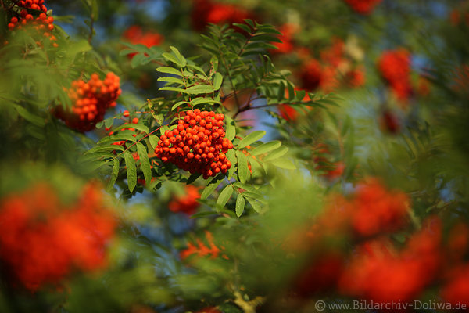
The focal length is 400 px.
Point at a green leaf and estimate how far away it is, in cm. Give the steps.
Position in the image: (130, 170)
Edge pixels: (128, 151), (133, 190)
Span in the image = √((133 - 128)² + (190 - 151)²) = 39 px
True span ≈ 5.0 cm
Depth = focal length × true span / span in the image = 400 × 5.0 / 39 = 51.3 cm
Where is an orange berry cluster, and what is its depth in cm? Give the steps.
Position in the image: (197, 144)
Edge pixels: (158, 143), (232, 145)
Span in the image = √((232 - 158)² + (145 - 143)²) = 74 px
True span ≈ 9.2 cm
Depth = focal length × true span / span in the image = 400 × 9.2 / 74 = 49.7 cm
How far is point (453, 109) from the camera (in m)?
0.414
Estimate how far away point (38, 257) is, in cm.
40.2
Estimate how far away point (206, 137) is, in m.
0.488
